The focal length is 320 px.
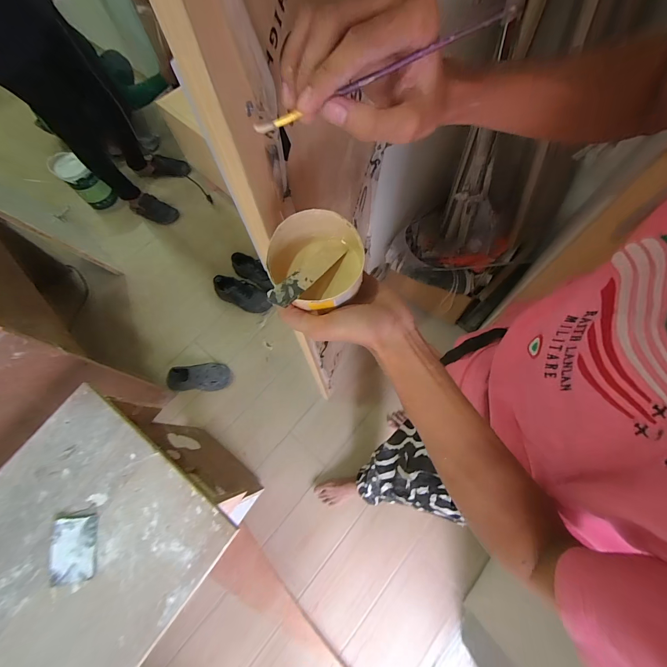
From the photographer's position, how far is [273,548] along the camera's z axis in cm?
114.4

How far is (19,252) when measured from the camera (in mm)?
1357

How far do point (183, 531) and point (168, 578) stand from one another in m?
0.078

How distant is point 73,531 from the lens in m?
0.623

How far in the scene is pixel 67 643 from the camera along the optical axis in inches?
22.35

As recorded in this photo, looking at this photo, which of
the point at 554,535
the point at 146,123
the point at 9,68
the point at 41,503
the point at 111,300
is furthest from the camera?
the point at 146,123

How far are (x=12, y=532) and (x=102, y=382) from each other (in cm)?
45.3

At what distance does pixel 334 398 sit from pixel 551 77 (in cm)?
116.0

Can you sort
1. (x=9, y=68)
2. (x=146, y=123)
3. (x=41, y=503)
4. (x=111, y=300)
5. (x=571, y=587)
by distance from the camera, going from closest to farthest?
(x=571, y=587) < (x=41, y=503) < (x=9, y=68) < (x=111, y=300) < (x=146, y=123)

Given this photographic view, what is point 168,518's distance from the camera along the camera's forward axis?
623 millimetres

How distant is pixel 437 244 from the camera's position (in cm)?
119.9

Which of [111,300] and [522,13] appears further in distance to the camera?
[111,300]

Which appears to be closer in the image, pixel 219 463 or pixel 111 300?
pixel 219 463

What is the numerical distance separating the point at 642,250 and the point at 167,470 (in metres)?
0.788

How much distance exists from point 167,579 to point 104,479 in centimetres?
23.0

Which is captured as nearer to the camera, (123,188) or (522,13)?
(522,13)

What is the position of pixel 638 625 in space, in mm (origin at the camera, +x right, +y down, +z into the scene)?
(175, 168, 185)

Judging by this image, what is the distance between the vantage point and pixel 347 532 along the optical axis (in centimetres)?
114.8

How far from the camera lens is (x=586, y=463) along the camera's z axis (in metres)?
0.268

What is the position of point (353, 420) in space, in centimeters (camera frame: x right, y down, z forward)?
(7.9, 34.2, 127.1)

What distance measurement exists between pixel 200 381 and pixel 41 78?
1.170 m

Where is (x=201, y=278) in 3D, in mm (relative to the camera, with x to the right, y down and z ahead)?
(-642, -266, 1570)

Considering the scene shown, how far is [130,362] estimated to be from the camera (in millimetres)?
1364
